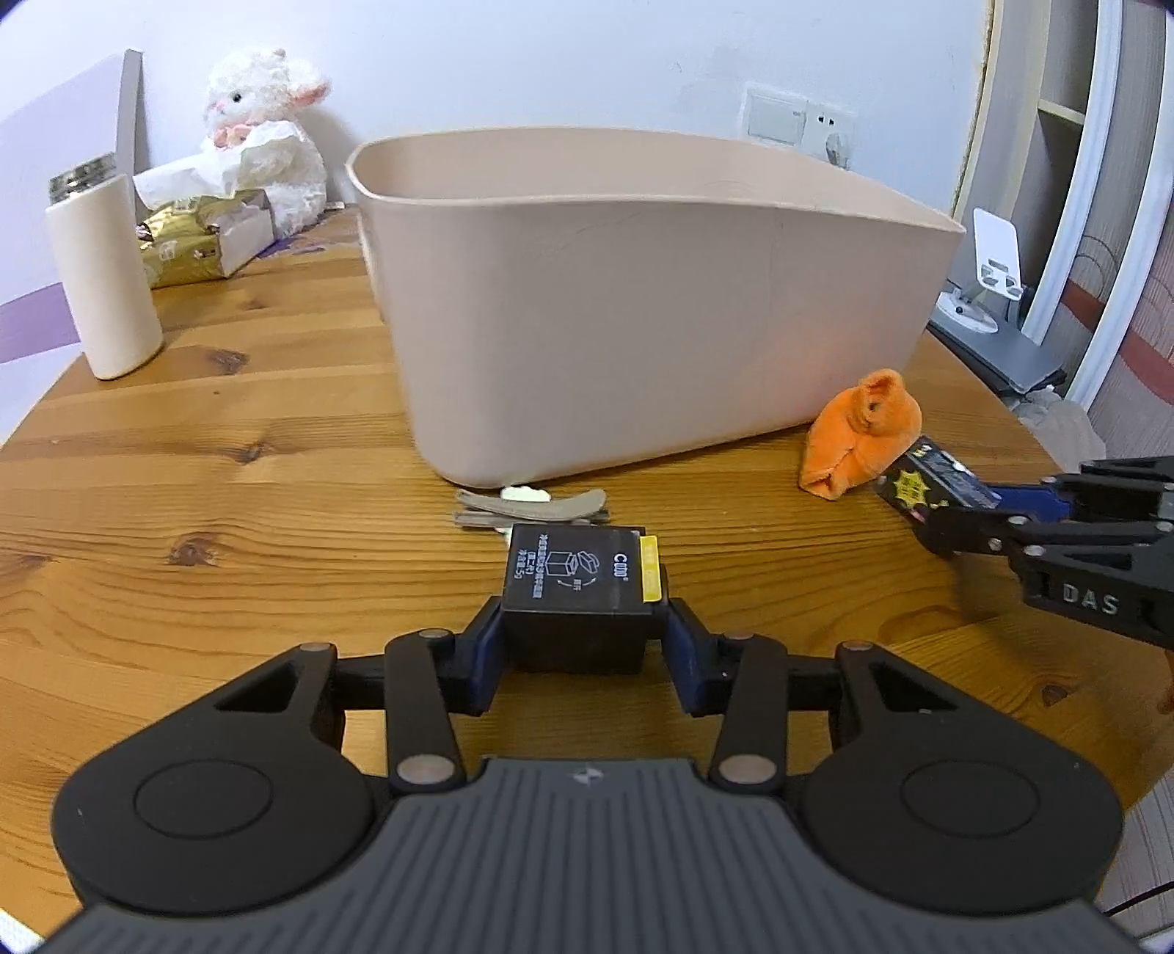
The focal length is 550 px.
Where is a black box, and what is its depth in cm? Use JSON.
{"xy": [577, 610], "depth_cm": 13.1}
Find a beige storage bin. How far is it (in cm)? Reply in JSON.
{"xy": [588, 299], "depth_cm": 15.8}
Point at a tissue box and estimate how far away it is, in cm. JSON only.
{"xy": [193, 240], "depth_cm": 36.2}
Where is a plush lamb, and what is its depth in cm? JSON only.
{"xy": [258, 91], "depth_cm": 37.5}
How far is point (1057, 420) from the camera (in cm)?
43.6
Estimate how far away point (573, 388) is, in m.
0.182
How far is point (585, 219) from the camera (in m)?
0.137
